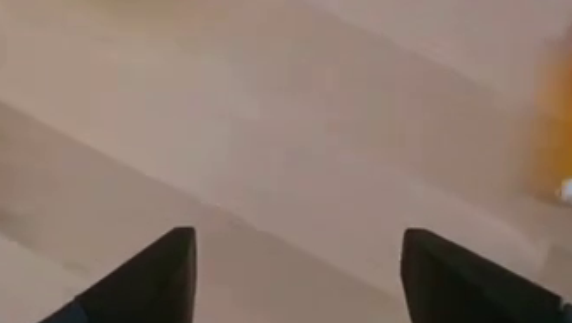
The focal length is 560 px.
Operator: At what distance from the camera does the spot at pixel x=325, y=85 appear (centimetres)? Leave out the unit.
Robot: 24.1
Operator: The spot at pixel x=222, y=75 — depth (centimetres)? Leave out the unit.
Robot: 23.9
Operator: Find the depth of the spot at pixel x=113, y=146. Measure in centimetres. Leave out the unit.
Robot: 23.4
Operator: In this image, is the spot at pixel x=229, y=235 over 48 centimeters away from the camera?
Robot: no
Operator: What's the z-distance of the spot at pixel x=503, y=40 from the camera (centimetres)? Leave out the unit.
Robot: 24.8
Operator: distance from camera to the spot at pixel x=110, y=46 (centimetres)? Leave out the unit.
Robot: 23.8
